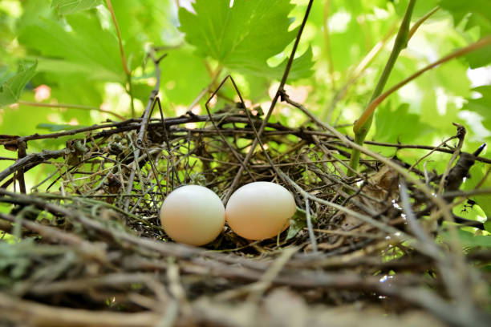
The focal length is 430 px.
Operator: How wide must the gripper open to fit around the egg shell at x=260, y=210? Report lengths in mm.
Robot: approx. 24 millimetres
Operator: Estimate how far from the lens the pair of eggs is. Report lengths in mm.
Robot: approx. 177 millimetres
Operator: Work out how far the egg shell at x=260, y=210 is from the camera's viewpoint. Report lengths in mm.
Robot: approx. 174 millimetres
